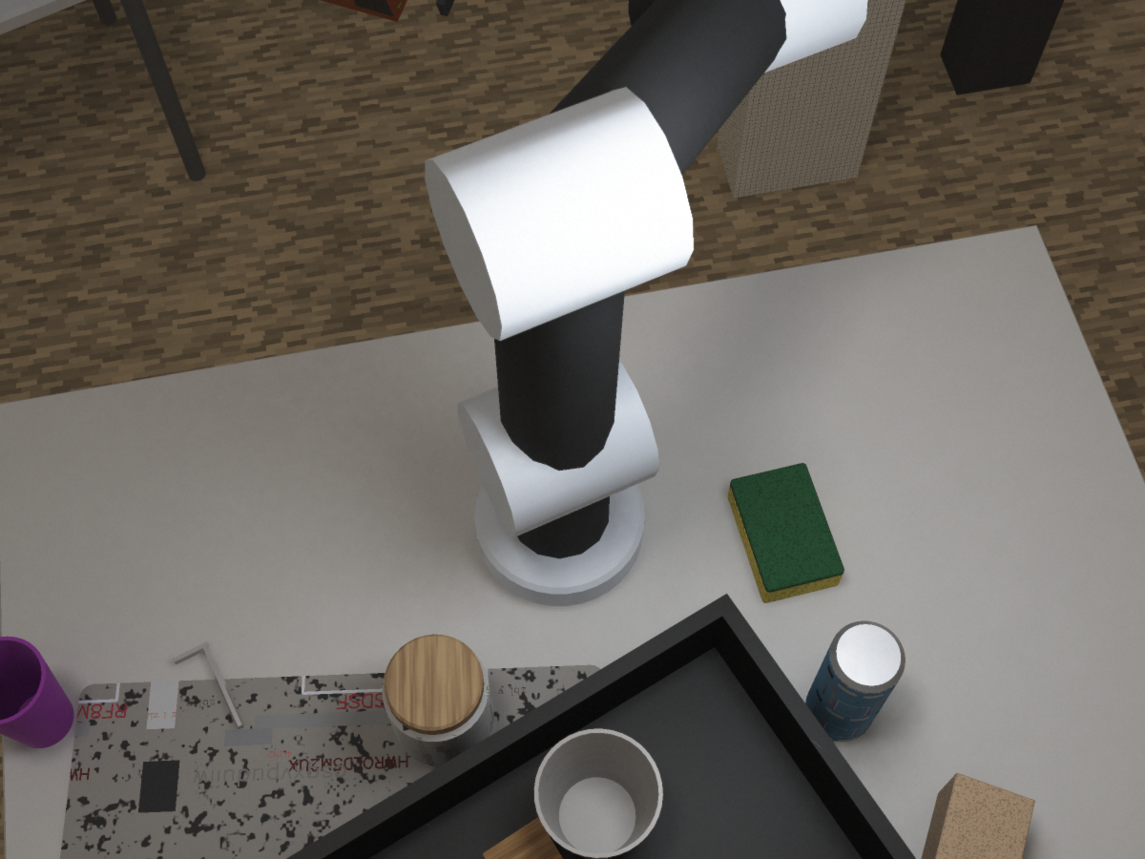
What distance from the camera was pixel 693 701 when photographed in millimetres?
1139

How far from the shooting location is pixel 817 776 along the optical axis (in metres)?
1.082

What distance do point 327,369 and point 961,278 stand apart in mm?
578

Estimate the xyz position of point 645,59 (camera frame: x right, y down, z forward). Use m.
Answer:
(0.042, -0.212, 0.833)

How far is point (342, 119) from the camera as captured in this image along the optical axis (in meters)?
2.389

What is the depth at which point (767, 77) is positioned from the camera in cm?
206.3

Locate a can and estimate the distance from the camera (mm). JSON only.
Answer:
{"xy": [856, 679], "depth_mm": 1013}

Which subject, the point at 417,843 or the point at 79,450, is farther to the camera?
the point at 79,450

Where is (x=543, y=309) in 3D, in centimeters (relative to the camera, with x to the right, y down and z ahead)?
(-1.5, -6.4, 77.5)

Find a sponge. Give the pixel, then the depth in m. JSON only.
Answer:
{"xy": [784, 533], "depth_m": 1.175}

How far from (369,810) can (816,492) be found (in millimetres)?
438

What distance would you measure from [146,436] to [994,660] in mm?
731

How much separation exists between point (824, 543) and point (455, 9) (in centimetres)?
160.9

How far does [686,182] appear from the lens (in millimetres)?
2327

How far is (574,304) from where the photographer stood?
0.792m

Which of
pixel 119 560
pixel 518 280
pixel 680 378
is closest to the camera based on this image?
pixel 518 280

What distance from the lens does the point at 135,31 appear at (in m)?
2.031

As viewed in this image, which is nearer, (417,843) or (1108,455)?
(417,843)

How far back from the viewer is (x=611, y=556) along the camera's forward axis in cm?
116.3
